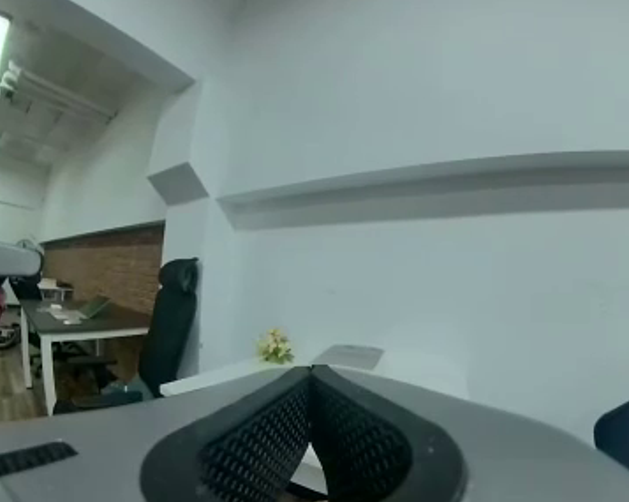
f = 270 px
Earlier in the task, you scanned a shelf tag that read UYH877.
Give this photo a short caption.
Office corner with white walls

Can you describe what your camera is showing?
It shows a white-walled office with a black high-backed chair, a dark-topped desk by a brick wall section, a small bunch of yellow flowers, and a grey surface with black gripper-like parts in the foreground.

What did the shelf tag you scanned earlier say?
UYH877

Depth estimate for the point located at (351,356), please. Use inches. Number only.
33.5

